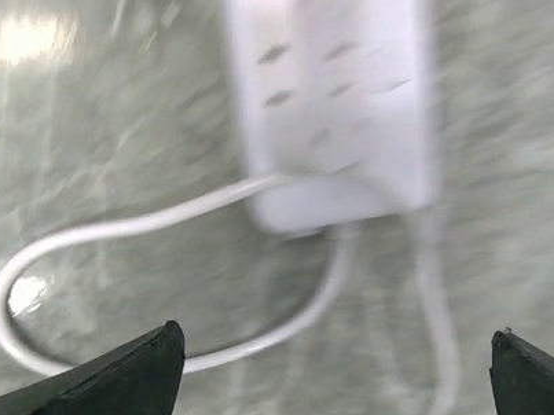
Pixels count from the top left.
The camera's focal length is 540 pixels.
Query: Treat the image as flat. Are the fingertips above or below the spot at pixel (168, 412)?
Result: Above.
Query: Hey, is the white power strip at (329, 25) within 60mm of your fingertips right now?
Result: No.
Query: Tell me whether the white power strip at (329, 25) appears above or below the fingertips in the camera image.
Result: Above.
